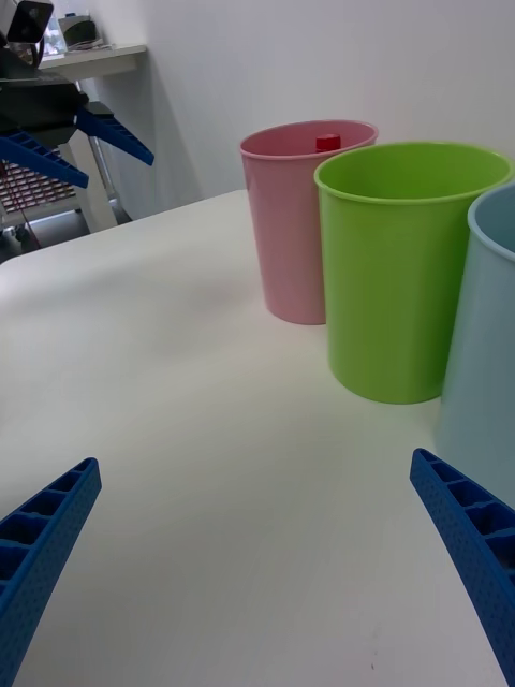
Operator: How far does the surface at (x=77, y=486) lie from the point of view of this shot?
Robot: approx. 14.6 cm
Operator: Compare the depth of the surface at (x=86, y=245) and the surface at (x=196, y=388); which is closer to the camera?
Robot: the surface at (x=196, y=388)
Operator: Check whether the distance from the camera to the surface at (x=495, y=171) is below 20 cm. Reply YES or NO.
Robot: NO
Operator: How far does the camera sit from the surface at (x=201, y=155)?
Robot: approx. 126.5 cm
